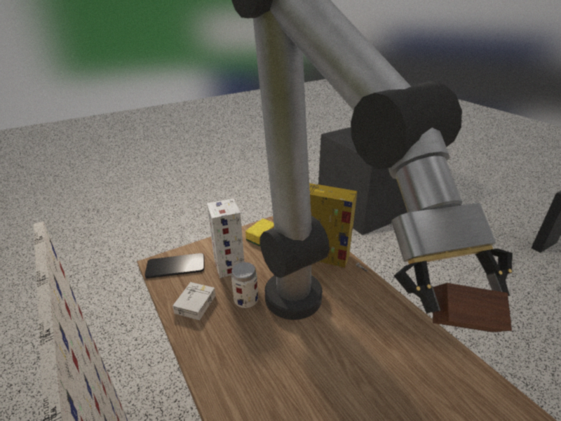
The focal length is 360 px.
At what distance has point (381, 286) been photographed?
93.6 cm

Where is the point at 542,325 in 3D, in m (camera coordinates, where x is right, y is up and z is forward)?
(1.300, -0.572, 1.804)

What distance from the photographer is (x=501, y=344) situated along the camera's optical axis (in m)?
1.712

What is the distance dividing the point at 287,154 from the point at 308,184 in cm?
8.9

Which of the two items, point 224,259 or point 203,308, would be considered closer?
point 203,308

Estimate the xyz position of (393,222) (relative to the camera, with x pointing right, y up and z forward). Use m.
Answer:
(0.150, -0.015, 0.483)

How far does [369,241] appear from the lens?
2.395m

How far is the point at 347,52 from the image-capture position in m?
0.523

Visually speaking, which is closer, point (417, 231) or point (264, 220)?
point (417, 231)

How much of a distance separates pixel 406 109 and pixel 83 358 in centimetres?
80.6

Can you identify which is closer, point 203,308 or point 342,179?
point 203,308

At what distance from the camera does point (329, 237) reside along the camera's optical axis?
96.4cm

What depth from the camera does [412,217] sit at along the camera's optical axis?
461 mm

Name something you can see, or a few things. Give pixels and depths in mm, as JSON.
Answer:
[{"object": "block", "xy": [472, 308], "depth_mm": 434}, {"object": "box", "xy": [194, 301], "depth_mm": 861}, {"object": "phone", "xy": [174, 265], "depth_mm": 999}, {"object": "sponge", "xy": [257, 230], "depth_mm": 1089}]

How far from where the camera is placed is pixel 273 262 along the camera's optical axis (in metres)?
0.791

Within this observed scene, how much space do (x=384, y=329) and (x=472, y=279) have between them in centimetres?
153.7

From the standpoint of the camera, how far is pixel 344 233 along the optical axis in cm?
93.9

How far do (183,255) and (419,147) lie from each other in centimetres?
76.4
